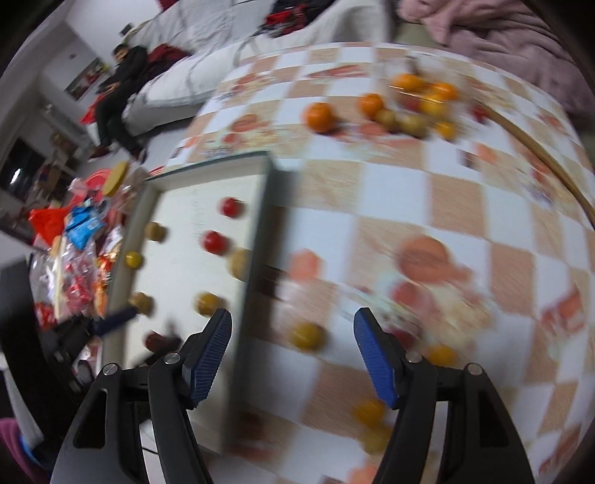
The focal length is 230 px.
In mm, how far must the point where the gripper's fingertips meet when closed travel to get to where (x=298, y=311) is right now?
60

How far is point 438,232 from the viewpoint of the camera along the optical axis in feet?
0.558

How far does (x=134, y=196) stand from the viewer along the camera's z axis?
480 millimetres

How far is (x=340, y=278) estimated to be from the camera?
186 mm

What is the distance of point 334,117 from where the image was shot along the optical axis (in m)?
0.226

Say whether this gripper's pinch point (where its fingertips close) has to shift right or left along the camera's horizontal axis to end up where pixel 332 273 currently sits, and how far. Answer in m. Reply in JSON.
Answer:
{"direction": "right", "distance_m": 0.033}

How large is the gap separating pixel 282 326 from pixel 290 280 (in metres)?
0.040

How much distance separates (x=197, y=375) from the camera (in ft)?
0.226

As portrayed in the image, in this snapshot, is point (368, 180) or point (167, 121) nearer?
point (368, 180)

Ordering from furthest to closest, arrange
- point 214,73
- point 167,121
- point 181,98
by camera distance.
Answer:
point 167,121
point 181,98
point 214,73

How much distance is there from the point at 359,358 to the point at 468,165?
223 mm

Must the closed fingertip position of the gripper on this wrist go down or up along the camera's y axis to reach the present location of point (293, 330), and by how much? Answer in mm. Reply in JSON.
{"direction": "down", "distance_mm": 23}

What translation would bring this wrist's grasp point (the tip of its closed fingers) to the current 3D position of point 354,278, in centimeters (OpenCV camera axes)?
(5.0, -1.7, 5.3)

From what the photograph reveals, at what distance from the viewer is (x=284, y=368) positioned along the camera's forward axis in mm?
175

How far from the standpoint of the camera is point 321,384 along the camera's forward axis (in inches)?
6.37

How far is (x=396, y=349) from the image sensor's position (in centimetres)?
7.9

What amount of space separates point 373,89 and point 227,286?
323 millimetres

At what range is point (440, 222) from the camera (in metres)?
0.172

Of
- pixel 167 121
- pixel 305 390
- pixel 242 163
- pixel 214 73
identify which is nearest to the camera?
pixel 305 390

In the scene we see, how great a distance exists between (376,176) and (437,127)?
106mm

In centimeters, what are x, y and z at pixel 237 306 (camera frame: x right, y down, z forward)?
(-4.1, 4.0, 16.8)

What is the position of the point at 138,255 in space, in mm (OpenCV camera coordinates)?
(-207, 2, 257)

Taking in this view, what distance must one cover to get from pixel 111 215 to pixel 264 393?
743 mm

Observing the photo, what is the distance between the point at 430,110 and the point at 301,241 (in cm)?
20.5

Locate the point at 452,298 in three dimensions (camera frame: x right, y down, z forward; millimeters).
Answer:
(131, 36, 150)

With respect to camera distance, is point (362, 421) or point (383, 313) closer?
point (362, 421)
